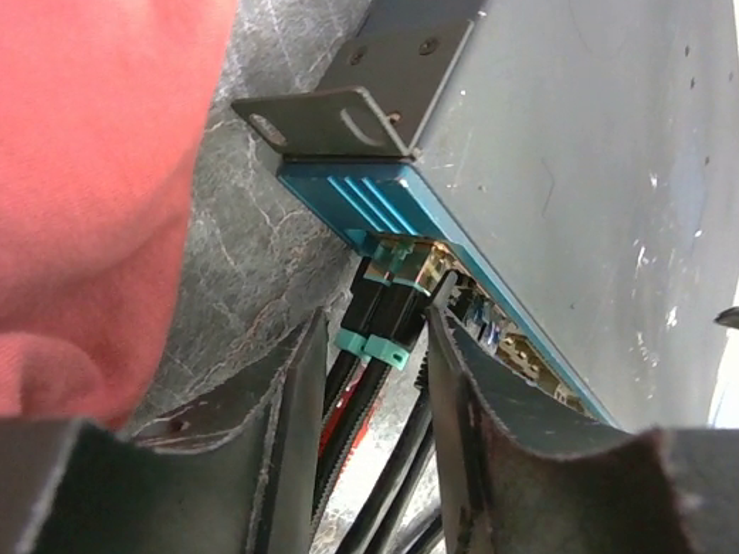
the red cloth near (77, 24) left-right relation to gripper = left
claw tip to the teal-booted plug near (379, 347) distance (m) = 0.01
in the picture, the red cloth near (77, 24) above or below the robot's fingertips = above
